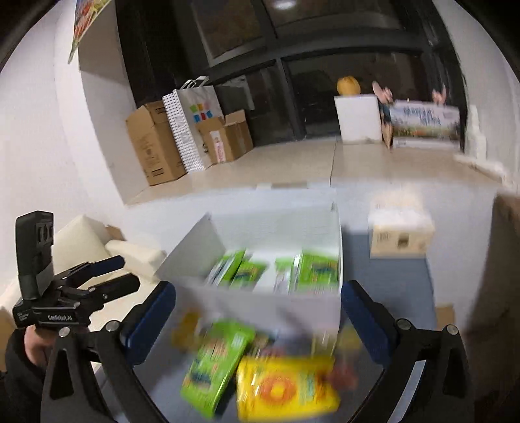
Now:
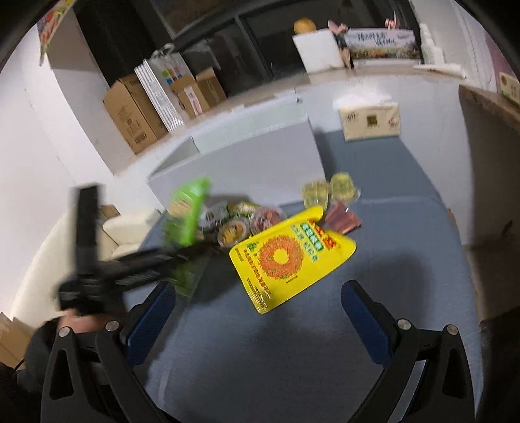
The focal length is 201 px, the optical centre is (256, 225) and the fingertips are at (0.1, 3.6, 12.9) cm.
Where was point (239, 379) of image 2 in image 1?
out of view
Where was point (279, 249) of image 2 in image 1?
[278, 385]
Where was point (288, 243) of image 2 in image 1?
[288, 383]
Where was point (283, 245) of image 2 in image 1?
[282, 383]
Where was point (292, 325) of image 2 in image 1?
out of view
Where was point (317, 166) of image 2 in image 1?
[334, 319]
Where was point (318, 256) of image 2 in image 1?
[308, 402]
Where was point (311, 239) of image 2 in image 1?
[307, 388]
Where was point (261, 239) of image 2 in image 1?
[265, 370]
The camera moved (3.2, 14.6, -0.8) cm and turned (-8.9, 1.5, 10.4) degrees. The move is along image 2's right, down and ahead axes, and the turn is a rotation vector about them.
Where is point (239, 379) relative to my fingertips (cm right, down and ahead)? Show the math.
Match in image 1: out of view, so can't triangulate
Depth by eye ≈ 15.0 cm
Right of the camera ≈ -1.7 cm
Down from the camera ≈ 14.8 cm
Offset = (right, down, depth) − fingertips = (-1.7, 14.8, 15.0) − (0.1, 3.6, 12.9) = (-1.8, 11.2, 2.1) cm
Would closing now pinch that exact spot? no
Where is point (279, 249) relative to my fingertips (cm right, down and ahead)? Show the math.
Match in image 1: (278, 385)
Lens distortion: too large to triangulate
Depth by eye ≈ 21.7 cm
Right of the camera = (x − centre x) × depth / focal length = (279 − 256) × 21.7 / 201 = 2.5 cm
Down from the camera = (y − centre y) × depth / focal length = (249 − 225) × 21.7 / 201 = 2.6 cm
Offset = (right, down, depth) − fingertips = (2.5, 2.6, 21.7) − (0.1, 3.6, 12.9) = (2.4, -1.0, 8.8) cm
Would closing now pinch that exact spot? no
